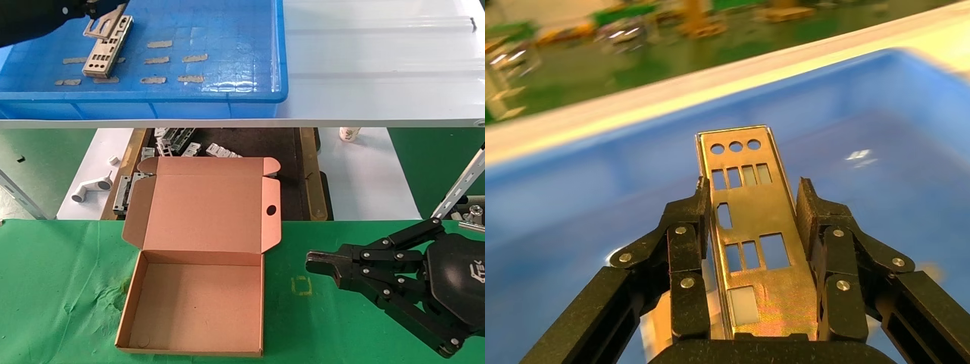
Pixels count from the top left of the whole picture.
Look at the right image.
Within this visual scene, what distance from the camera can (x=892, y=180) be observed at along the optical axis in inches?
13.59

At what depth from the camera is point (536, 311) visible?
10.63 inches

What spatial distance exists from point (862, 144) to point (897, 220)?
11.2 cm

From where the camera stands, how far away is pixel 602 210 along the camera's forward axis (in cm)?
33.4

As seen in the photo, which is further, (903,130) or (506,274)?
(903,130)

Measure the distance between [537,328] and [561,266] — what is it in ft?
0.17

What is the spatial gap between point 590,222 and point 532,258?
0.188 ft

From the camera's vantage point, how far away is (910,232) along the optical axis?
0.30 m

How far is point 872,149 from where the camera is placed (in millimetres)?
377

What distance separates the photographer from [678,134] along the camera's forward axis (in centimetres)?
32.7

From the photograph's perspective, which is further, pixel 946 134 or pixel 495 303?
pixel 946 134

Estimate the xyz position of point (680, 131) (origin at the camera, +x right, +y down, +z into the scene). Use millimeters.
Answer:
(-45, -49, 326)

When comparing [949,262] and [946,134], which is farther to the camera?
[946,134]

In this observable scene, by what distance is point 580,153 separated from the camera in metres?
0.30

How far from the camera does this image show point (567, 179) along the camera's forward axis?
30.9 centimetres

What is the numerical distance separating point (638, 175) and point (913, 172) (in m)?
0.29

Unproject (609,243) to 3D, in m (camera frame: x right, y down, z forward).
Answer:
(-0.109, 0.057, 0.308)

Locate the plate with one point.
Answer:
(751, 227)
